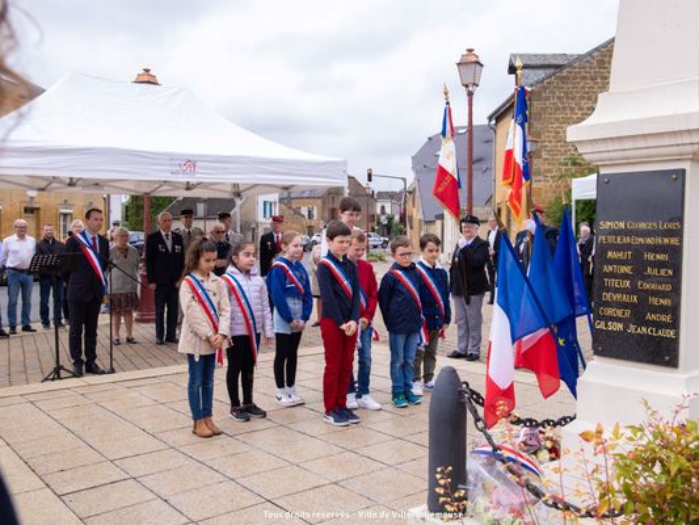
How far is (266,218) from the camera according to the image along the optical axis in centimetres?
7219

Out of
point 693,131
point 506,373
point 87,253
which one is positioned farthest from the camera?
point 87,253

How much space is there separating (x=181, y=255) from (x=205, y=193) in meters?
3.70

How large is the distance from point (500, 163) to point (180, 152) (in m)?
30.6

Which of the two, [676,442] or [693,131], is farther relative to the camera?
[693,131]

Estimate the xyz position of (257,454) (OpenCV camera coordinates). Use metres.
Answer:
(-0.74, 1.55, 5.54)

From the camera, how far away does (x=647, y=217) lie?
3.69 m

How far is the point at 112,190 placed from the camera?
532 inches

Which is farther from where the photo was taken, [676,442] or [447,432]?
[447,432]

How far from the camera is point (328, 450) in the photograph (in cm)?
563

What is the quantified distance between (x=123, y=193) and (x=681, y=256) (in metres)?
12.1

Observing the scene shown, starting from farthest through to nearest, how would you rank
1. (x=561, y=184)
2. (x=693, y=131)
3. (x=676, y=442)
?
(x=561, y=184) → (x=693, y=131) → (x=676, y=442)

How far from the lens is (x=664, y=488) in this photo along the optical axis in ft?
7.66

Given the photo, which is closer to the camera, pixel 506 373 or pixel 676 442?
pixel 676 442

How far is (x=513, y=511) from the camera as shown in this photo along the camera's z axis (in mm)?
3453

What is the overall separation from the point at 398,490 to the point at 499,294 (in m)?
1.53

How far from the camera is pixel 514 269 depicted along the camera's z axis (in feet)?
15.0

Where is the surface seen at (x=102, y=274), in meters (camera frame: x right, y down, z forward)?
(-3.20, 0.16, 8.96)

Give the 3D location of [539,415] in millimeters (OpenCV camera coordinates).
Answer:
(1866, 1499, 6690)

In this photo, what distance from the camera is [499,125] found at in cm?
3473

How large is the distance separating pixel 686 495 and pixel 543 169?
27.1 m

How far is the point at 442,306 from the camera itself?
7.65 metres

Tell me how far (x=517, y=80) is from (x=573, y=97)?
22.2 m
